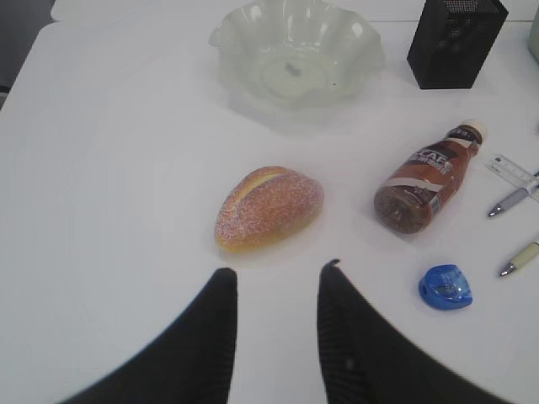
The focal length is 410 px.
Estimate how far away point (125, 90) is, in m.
0.535
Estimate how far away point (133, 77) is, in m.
0.552
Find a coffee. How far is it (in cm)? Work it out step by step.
Pixel: (429, 178)
Endpoints: (412, 155), (452, 195)
Apparent size = √((452 − 412)² + (195 − 155)²) = 57 px
Physical size ≈ 5.4 cm
Depth = focal length × physical size ÷ apparent size = 410 × 5.4 ÷ 57 = 38.8 cm
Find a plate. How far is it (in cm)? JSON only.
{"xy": [296, 50], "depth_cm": 59.0}
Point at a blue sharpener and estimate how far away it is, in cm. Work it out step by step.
Pixel: (445, 285)
Endpoints: (419, 296), (468, 281)
Apparent size = √((468 − 419)² + (296 − 281)²) = 51 px
Physical size ≈ 4.4 cm
Depth = focal length × physical size ÷ apparent size = 410 × 4.4 ÷ 51 = 35.4 cm
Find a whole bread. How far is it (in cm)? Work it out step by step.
Pixel: (268, 208)
Endpoints: (215, 232), (317, 181)
Apparent size = √((317 − 215)² + (232 − 181)²) = 114 px
Physical size ≈ 10.6 cm
Depth = focal length × physical size ÷ apparent size = 410 × 10.6 ÷ 114 = 38.1 cm
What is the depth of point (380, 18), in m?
0.664
